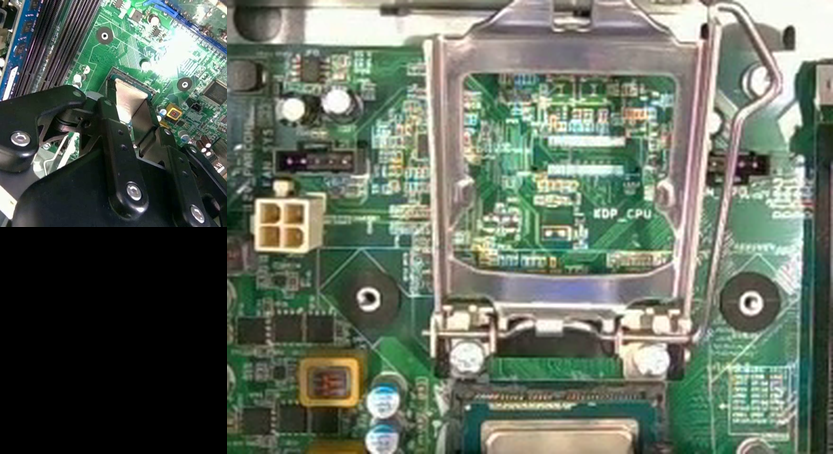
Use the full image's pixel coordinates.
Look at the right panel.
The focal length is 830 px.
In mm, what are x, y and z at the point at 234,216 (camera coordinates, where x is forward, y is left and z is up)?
(162, 58, 2)

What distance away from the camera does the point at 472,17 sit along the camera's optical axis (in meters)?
0.163

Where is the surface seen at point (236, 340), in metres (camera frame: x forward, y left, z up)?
(0.164, 0.058, -0.022)

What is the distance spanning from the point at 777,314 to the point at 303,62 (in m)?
0.106

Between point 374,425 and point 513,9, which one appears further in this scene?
point 374,425

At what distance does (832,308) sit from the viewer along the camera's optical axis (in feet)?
0.541

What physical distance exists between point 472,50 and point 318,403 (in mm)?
73

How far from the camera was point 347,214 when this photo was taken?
0.534 ft

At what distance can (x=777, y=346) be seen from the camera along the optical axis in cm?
16.8

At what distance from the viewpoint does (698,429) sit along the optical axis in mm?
169

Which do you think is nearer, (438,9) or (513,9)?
(513,9)

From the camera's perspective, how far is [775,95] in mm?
159

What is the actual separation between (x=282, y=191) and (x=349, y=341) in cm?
3.2

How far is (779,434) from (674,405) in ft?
0.072

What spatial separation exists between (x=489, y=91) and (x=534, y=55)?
23 mm

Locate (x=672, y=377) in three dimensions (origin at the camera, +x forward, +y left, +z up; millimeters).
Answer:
(166, -28, -29)

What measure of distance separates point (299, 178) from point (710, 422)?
9.4cm

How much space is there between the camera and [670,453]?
0.542 ft

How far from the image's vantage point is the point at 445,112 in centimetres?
14.9

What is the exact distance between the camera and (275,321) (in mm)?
164

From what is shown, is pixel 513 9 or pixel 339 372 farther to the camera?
pixel 339 372
